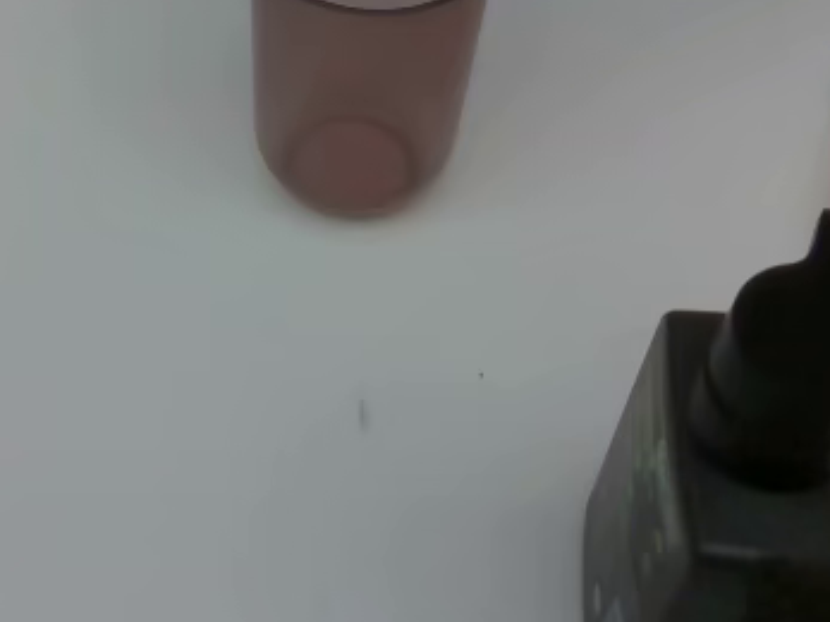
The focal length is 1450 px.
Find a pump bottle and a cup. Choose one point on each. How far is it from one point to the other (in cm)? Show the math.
Pump bottle: at (725, 546), depth: about 26.4 cm
Cup: at (371, 29), depth: about 36.9 cm
Difference in the image plane: about 12.2 cm
Depth difference = 36.9 - 26.4 = 10.5 cm
Distance = sqrt(difference in the image plane^2 + depth difference^2) = sqrt(12.2^2 + 10.5^2) = 16.1 cm
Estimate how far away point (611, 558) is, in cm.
33.0
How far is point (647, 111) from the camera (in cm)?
47.0
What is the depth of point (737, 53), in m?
0.48
